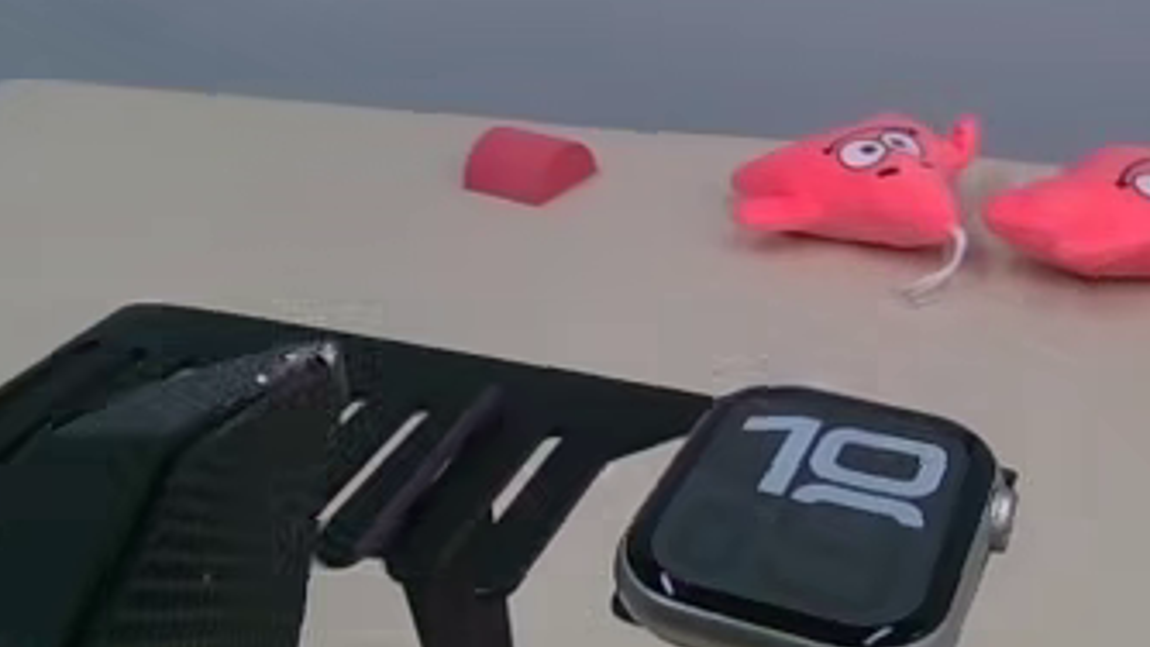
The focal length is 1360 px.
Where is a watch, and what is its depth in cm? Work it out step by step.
Location: (810, 538)
Endpoints: (657, 487), (980, 584)
Apparent size = sqrt((980 - 657)^2 + (584 - 487)^2) = 337 px
True size: about 3.5 cm
Depth = focal length * true size / apparent size = 1360 * 3.5 / 337 = 14.1 cm
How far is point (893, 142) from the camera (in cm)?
61.0
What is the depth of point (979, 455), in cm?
15.1
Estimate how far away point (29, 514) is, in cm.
7.0
